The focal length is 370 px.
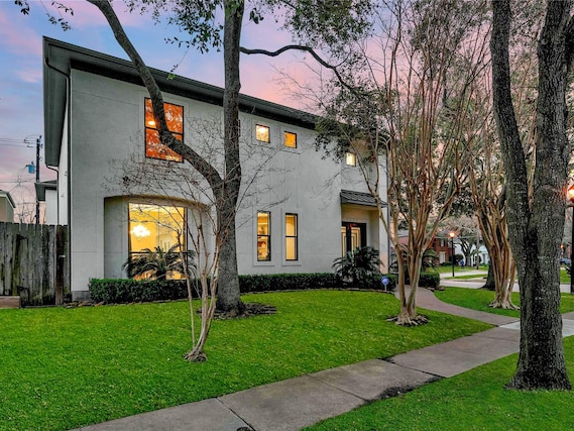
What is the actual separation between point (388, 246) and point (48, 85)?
45.7ft

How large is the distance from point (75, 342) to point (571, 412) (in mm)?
6242

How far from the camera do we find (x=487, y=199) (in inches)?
434

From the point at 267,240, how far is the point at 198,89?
18.0ft

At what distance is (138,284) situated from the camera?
9349mm

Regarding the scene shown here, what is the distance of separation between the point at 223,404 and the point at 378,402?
5.46ft

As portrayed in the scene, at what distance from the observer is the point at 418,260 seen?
7.94m

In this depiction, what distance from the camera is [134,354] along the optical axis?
16.8 ft

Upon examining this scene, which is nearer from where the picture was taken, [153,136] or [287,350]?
[287,350]

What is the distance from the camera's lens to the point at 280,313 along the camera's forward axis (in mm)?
8444

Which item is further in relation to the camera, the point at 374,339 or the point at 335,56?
the point at 335,56

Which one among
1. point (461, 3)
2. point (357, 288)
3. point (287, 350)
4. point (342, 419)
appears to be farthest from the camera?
point (357, 288)

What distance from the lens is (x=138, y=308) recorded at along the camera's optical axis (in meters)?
8.42

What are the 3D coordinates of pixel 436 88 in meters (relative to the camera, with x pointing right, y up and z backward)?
(2.88, 2.45, -7.25)

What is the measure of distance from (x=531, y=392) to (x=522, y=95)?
7.79 m

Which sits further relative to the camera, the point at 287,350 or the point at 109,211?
the point at 109,211

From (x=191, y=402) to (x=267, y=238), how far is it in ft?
30.7

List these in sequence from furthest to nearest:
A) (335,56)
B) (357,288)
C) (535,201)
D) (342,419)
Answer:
(357,288) > (335,56) > (535,201) > (342,419)

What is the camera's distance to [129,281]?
9242 millimetres

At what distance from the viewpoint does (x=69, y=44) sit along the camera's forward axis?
863 cm

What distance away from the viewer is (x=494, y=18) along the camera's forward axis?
479 cm

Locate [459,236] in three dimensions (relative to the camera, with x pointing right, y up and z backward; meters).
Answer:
(18.15, -2.24, -39.65)

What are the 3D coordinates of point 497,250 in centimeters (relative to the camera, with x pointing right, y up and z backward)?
(611, -103, -1095)
